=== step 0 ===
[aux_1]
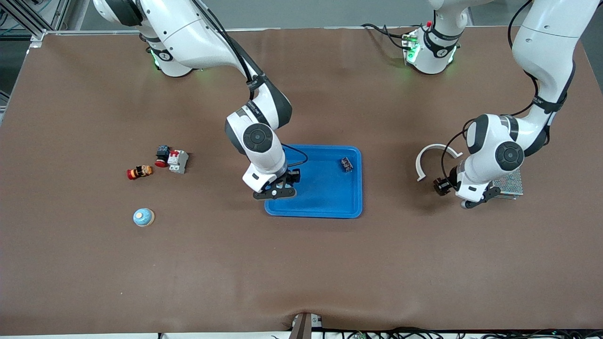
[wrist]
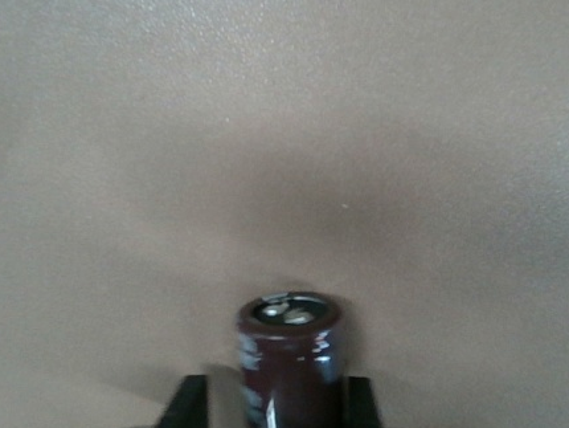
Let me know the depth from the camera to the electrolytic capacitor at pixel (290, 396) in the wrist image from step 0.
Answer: 13.2 cm
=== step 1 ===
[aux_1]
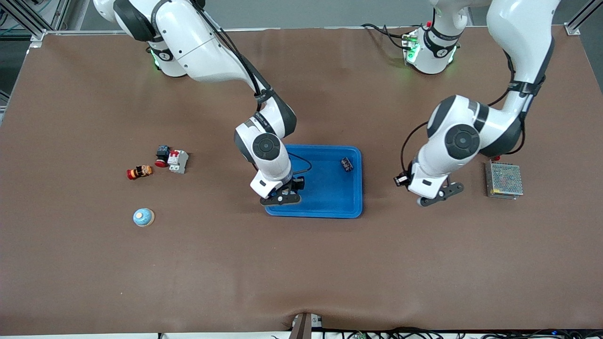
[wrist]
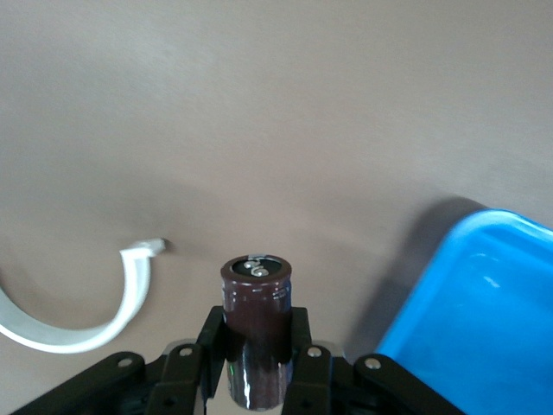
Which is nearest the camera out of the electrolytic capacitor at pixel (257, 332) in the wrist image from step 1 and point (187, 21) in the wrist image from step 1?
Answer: the electrolytic capacitor at pixel (257, 332) in the wrist image from step 1
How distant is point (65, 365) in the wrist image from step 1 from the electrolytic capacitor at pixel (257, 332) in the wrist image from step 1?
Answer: 30.6 cm
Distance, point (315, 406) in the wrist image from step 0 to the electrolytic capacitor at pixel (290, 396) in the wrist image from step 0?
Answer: 0.8 cm
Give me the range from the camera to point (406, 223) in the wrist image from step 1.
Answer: 28.0 cm
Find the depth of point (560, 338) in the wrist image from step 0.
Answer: 15.2 cm
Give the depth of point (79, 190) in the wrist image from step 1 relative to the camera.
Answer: 28.9 cm
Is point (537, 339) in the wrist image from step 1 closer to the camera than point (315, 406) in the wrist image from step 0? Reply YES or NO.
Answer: NO
